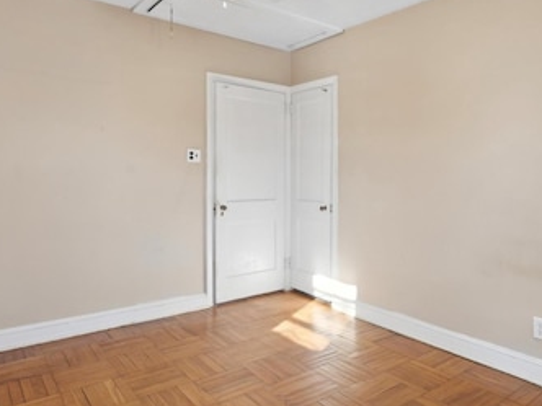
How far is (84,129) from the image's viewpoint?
3.25 meters

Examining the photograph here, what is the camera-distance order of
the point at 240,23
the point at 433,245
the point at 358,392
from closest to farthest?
the point at 358,392 → the point at 433,245 → the point at 240,23

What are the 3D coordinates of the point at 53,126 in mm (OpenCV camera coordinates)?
(-1510, -555, 3131)

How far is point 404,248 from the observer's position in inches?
123

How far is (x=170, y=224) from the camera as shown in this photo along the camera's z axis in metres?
3.68

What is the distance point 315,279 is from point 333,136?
4.47ft

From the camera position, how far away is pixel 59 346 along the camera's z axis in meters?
3.14

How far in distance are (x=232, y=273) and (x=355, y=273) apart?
1162 mm

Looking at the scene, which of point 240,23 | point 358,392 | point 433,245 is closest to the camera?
point 358,392

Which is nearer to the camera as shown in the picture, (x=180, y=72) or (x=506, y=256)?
(x=506, y=256)

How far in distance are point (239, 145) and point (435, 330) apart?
91.0 inches

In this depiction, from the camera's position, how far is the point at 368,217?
3417 mm

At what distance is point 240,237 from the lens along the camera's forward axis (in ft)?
13.3

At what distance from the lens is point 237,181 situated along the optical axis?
398cm

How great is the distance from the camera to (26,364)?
287 centimetres

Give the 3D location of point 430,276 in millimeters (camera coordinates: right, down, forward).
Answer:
(1165, 524, 2938)

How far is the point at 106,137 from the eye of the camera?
334 cm

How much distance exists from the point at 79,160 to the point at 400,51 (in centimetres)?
254

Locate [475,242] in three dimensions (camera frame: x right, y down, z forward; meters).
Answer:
(1.36, 0.25, 2.63)

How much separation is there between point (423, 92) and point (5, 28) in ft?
9.45

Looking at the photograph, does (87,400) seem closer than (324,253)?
Yes

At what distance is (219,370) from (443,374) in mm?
1377
